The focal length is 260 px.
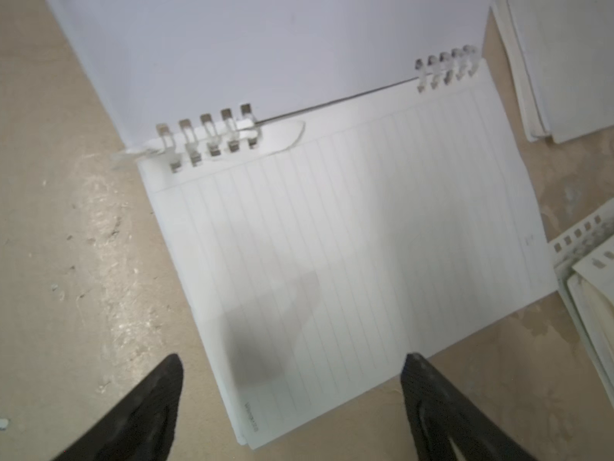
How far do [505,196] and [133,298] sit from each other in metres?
0.231

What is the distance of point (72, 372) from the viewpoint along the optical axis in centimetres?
12.3

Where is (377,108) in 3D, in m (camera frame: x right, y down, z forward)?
(0.042, -0.069, 0.159)

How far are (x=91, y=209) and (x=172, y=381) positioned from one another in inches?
3.83

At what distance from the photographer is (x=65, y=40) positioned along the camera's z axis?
12.8 cm

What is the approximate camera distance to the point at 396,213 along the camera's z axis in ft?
0.523

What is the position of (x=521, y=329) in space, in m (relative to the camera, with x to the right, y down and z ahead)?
(0.138, 0.059, 0.176)

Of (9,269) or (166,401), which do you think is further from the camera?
(9,269)

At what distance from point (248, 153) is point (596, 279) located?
0.711 ft

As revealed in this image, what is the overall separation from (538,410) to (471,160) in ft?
0.512

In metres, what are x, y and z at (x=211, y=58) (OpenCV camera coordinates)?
(-0.043, -0.071, 0.112)

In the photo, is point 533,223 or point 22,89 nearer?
point 22,89

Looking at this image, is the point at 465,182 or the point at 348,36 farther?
the point at 465,182

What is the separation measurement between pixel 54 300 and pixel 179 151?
9.4 centimetres

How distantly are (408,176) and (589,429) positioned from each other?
19.9cm

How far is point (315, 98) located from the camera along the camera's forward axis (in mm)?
144

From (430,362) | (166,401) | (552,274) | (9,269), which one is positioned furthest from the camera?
(552,274)

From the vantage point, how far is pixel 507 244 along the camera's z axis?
17.5 cm

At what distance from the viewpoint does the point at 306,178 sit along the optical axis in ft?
0.485

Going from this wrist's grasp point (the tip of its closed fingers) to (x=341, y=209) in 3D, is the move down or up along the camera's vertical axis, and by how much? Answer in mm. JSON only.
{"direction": "up", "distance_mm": 61}

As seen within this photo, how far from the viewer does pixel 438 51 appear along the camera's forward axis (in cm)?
16.5

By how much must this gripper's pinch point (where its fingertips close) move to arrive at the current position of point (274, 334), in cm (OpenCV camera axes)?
(-1.3, 0.3, 4.7)

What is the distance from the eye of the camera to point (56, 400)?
121mm

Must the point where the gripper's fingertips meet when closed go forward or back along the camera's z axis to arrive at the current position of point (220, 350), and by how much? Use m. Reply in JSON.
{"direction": "forward", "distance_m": 0.042}

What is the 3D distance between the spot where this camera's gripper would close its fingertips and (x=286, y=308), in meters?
0.050

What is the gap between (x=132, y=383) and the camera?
12.9 centimetres

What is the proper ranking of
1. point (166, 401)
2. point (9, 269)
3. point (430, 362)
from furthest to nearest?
point (430, 362), point (9, 269), point (166, 401)
